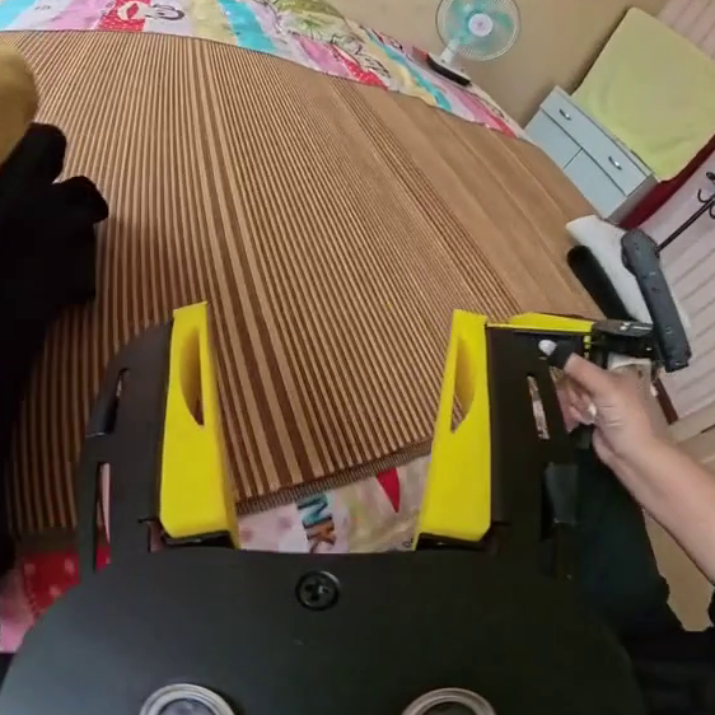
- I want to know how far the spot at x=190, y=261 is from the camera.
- about 34 centimeters
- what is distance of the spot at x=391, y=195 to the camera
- about 60 centimeters
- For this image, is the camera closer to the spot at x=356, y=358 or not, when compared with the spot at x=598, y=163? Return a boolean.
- true
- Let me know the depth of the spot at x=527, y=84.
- about 206 centimeters
